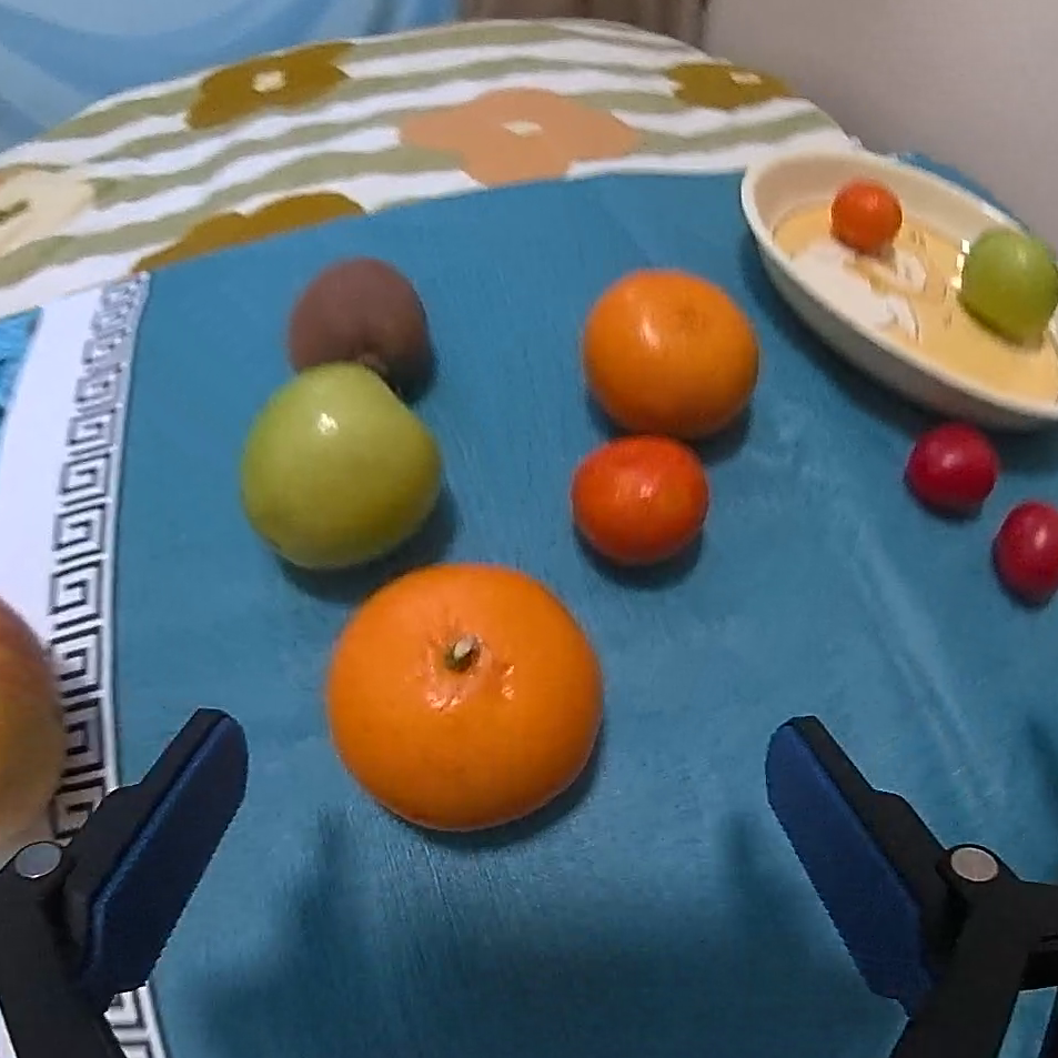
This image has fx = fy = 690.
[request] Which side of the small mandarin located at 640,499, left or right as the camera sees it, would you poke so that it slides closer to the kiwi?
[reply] right
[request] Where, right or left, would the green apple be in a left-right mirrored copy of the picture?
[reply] right
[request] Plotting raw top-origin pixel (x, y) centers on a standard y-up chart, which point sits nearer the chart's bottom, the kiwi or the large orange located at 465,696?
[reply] the kiwi
